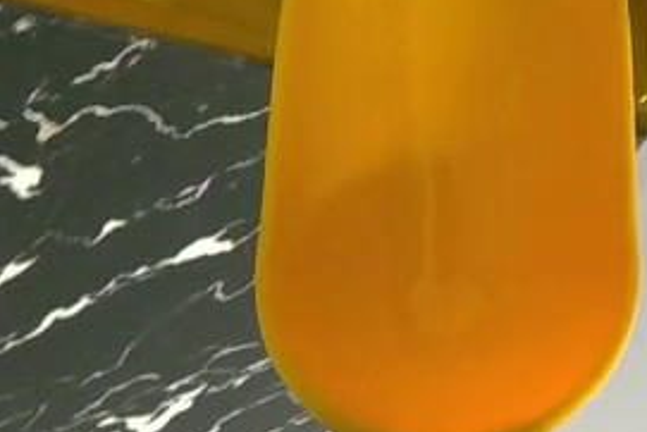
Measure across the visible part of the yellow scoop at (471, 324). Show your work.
Actual size ≈ 4.5 cm
Endpoints: (263, 324), (631, 324)
Apparent size = 631 - 263 = 368 px
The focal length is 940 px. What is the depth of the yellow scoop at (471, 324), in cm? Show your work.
Depth = focal length · actual size / apparent size = 940 · 4.5 / 368 = 11.5 cm
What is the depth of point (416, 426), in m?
0.111
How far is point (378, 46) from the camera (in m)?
0.116
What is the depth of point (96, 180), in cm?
29.8
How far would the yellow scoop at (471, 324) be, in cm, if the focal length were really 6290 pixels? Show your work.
Depth = focal length · actual size / apparent size = 6290 · 4.5 / 368 = 76.9 cm
